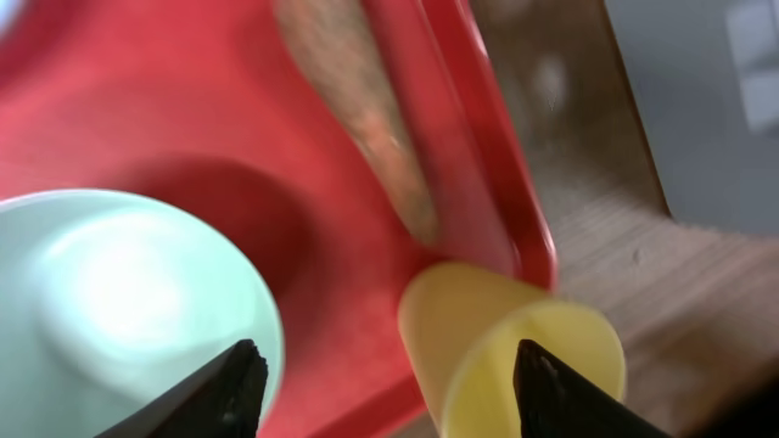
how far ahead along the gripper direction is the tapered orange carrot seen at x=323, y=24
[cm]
9.2 centimetres
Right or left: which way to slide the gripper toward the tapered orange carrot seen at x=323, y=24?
left
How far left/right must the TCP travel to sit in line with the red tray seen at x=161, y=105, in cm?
9.5 centimetres left
